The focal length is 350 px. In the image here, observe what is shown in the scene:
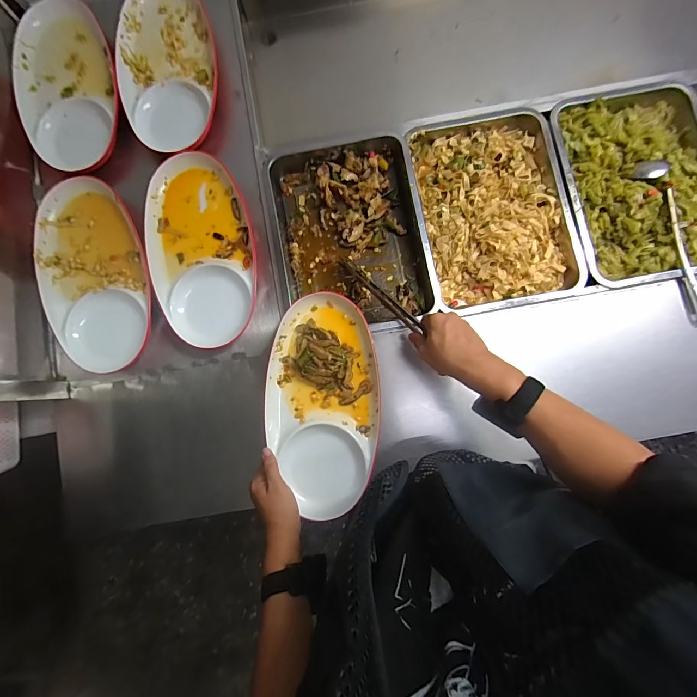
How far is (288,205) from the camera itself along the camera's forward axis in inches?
26.39

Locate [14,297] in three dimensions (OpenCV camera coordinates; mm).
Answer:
(-590, -90, 625)

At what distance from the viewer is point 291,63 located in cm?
75.0

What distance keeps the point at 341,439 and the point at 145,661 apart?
4.334 ft

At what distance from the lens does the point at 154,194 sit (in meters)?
0.632

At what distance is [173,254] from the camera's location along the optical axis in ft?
2.046

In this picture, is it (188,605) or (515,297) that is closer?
(515,297)

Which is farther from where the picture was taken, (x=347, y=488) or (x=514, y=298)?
(x=514, y=298)

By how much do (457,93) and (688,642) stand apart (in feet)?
2.879

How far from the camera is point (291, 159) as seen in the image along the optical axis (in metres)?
0.711

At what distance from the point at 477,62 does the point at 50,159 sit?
2.787 ft

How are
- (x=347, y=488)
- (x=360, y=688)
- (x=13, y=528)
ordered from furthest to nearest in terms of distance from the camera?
(x=13, y=528) > (x=347, y=488) > (x=360, y=688)

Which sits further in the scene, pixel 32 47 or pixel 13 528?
pixel 13 528

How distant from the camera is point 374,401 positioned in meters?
0.554

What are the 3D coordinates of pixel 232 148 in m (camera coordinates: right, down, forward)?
(-0.212, -0.367, 0.651)

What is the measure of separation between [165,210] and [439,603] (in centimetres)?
70.4

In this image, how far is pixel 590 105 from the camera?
0.635 metres

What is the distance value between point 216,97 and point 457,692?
0.856m

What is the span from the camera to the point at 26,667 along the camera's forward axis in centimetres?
130.7

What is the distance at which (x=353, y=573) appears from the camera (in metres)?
0.293

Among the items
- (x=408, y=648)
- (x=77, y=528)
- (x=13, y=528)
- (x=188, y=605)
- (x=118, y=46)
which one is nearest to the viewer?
(x=408, y=648)

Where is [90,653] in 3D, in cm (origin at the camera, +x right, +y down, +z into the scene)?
(-87.1, 103.1, 119.6)

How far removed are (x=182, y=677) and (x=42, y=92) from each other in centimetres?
166.5
